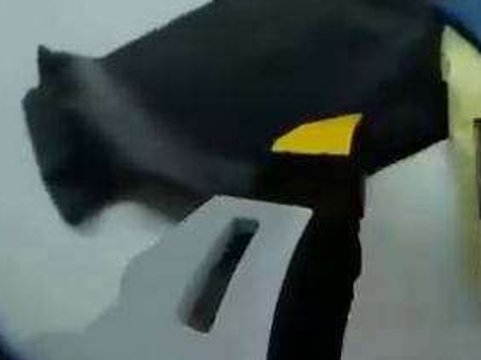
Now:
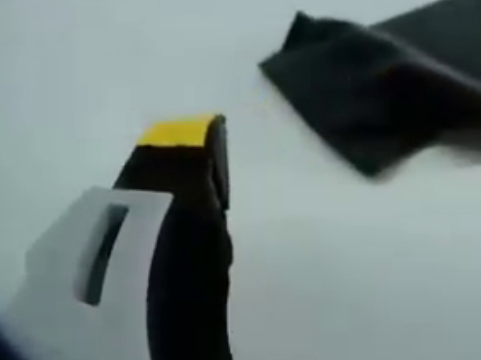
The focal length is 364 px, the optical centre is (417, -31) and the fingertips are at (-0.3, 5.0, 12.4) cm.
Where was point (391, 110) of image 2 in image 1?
[71, 158]
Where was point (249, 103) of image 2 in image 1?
[15, 144]
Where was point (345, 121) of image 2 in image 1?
[49, 168]
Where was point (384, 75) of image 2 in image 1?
[67, 120]
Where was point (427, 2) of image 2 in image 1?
[167, 21]
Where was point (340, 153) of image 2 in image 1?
[53, 201]
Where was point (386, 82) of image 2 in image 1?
[66, 128]
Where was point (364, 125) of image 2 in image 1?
[61, 172]
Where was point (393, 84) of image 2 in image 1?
[69, 131]
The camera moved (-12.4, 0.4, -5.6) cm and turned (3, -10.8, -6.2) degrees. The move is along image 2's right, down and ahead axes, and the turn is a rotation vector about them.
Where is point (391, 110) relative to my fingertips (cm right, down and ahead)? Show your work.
Match in image 1: (71, 158)
Lens distortion: too large to triangulate
Estimated depth ≈ 16.7 cm
Right of the camera ≈ -1.3 cm
Down from the camera ≈ 6.8 cm
From the fingertips = (right, down, depth) - fingertips = (-1.3, 6.8, 16.7) - (-0.3, 5.0, 12.4) = (-1.0, 1.8, 4.3) cm
Between the fingers? no
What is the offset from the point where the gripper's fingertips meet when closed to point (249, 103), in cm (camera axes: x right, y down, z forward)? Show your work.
Match in image 1: (15, 144)
Lens distortion: too large to triangulate
Estimated depth ≈ 18.2 cm
Right of the camera ≈ -9.6 cm
Down from the camera ≈ 7.6 cm
From the fingertips = (right, down, depth) - fingertips = (-9.6, 7.6, 18.2) - (-0.3, 5.0, 12.4) = (-9.3, 2.6, 5.8) cm
Between the fingers? no
